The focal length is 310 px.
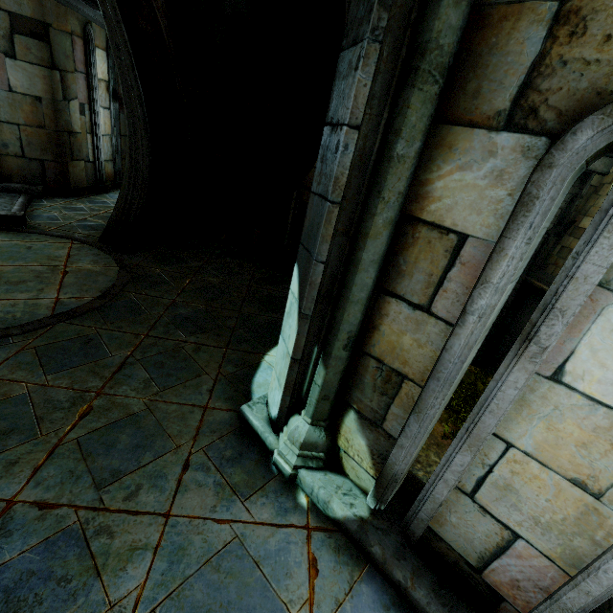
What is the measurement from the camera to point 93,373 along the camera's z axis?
9.57 feet

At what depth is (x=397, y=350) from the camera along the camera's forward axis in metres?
1.86

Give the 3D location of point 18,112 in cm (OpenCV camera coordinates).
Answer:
(-603, -406, 642)

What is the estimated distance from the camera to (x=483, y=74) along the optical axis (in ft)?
4.31

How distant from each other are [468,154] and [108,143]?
10.4 m

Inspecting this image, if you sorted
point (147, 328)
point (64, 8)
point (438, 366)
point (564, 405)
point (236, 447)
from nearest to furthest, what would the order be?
1. point (564, 405)
2. point (438, 366)
3. point (236, 447)
4. point (147, 328)
5. point (64, 8)

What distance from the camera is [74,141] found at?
7.34 metres

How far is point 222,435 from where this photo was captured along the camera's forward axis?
8.62 feet

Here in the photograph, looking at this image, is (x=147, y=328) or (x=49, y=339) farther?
(x=147, y=328)

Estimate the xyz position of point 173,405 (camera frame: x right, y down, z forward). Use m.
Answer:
(-1.21, 0.90, 2.79)

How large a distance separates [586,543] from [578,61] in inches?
79.8

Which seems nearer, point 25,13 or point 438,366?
point 438,366

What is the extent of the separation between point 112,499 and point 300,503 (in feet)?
4.17

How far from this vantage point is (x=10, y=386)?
8.53ft

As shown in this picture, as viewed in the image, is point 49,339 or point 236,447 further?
point 49,339

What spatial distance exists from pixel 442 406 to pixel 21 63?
9522mm

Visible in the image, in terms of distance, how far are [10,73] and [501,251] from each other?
9372mm

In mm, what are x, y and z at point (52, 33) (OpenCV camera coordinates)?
(-5176, -5566, 6238)

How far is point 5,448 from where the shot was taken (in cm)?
216

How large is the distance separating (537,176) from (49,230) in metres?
7.18

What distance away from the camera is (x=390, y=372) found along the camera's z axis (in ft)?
6.32

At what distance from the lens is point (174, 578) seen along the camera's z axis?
68.7 inches

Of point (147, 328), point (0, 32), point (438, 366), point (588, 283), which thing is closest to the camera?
point (588, 283)
